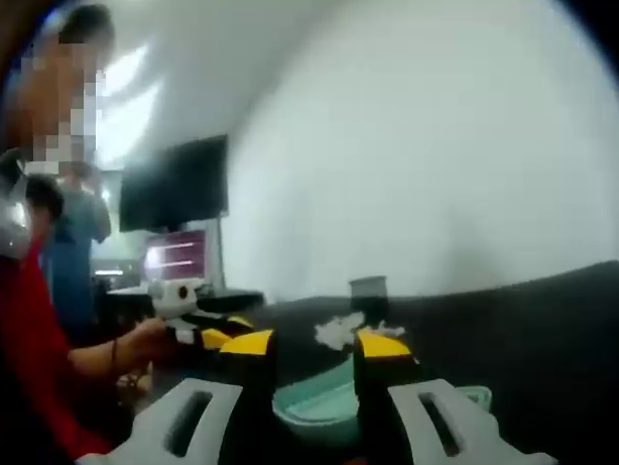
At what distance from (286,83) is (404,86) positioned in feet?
3.240

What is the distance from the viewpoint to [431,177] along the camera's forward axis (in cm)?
55.7

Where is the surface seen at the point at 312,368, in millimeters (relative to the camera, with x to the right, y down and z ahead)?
(2, 184, 247)

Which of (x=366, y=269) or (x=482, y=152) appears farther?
(x=366, y=269)

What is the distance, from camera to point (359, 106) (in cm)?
77.0

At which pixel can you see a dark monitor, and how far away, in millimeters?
(176, 185), 822 millimeters

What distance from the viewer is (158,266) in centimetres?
77.5

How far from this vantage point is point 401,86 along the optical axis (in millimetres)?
590

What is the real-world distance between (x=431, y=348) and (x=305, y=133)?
3.657 ft

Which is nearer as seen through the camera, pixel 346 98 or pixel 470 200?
pixel 470 200

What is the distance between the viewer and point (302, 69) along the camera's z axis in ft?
3.575

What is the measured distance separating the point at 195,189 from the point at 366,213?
720 millimetres

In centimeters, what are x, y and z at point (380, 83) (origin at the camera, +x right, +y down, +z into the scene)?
(27.8, -59.5, 66.3)

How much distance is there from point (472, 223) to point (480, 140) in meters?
0.238

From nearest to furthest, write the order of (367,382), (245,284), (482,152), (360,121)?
(367,382) < (482,152) < (360,121) < (245,284)

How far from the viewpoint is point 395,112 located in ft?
2.082

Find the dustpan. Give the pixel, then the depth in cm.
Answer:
(318,405), 14.6 cm

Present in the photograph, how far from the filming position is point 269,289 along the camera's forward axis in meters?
1.490

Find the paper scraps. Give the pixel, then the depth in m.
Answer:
(343, 331), 0.329 m

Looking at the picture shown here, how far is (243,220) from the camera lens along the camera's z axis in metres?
1.874
